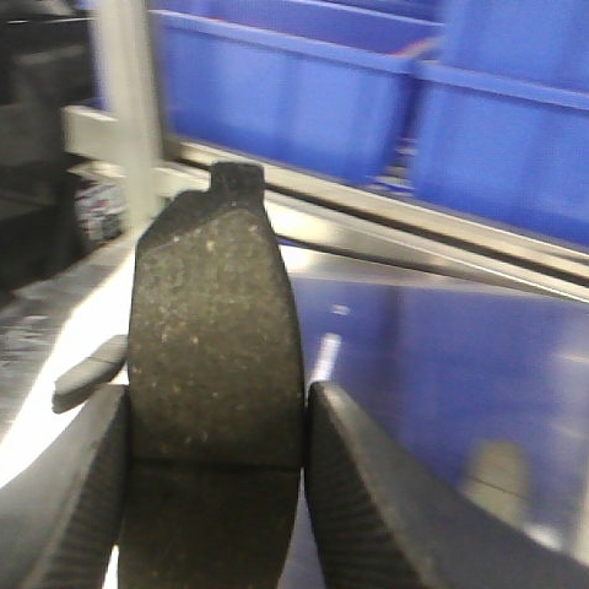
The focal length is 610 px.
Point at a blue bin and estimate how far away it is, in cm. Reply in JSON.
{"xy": [514, 152], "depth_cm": 68.4}
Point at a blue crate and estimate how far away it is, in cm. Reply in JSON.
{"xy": [550, 42], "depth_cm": 62.6}
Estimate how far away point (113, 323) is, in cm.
61.8
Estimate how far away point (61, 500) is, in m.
0.076
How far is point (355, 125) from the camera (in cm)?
77.0
